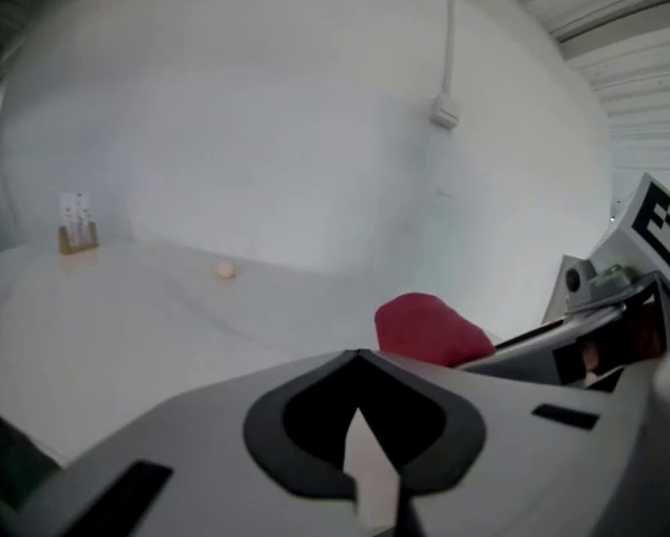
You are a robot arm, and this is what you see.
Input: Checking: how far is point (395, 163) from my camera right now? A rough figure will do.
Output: 0.51 meters
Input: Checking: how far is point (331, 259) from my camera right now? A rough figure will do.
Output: 0.57 meters
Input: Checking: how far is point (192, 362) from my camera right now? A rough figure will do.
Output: 0.19 meters
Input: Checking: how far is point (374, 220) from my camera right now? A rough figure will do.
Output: 0.55 meters
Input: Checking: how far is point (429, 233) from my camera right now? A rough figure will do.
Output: 0.58 meters
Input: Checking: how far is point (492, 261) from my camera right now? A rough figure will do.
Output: 0.63 meters
